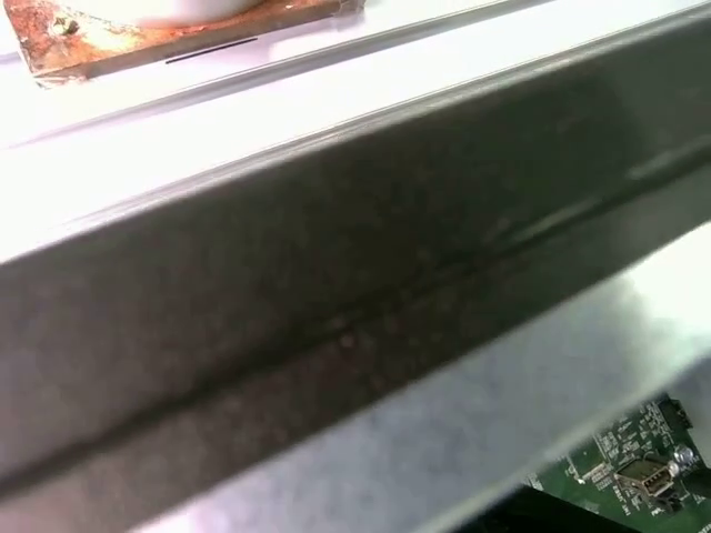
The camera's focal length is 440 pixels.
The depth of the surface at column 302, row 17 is 0.21 m.
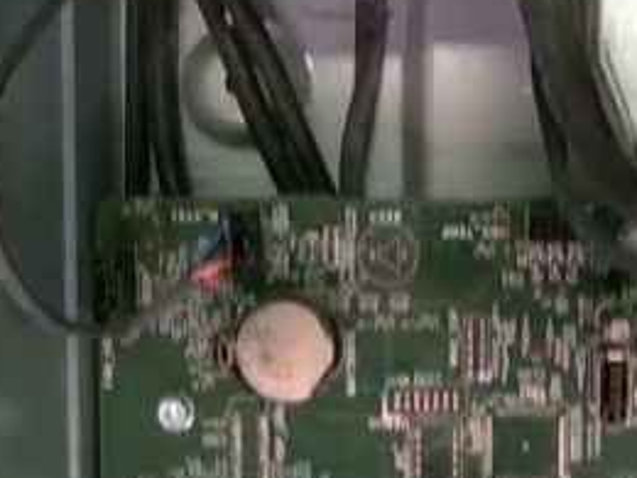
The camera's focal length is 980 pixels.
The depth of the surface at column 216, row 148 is 0.22 m.
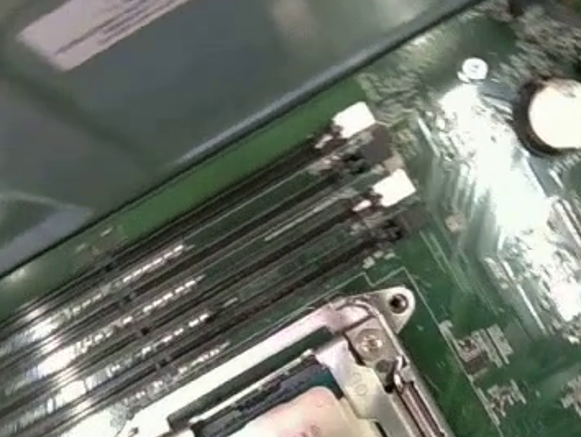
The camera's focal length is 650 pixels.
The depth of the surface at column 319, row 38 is 0.14 m.
